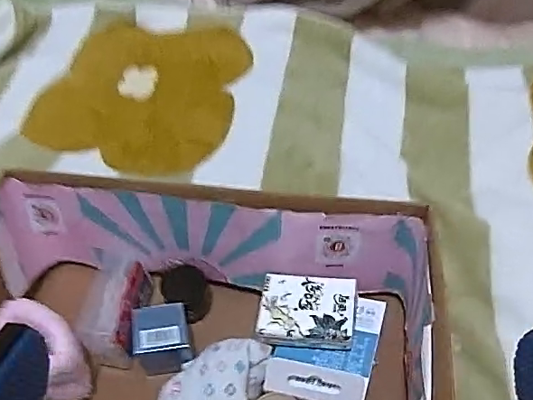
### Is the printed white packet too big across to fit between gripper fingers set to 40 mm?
Yes

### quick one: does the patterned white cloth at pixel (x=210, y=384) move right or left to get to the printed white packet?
right

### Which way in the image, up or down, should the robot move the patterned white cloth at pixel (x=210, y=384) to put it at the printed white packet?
up

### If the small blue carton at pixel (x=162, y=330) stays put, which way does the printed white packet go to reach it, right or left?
left

